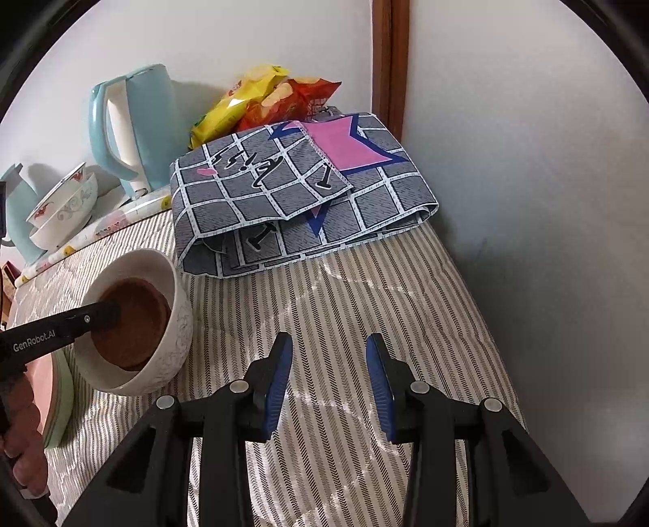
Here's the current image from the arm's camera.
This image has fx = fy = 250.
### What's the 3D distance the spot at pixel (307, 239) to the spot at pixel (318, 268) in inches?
1.2 in

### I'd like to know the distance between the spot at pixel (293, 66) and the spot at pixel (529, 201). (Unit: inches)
17.1 in

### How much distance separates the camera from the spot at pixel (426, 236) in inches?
9.6 in

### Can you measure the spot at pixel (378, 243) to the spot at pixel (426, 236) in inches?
2.1 in

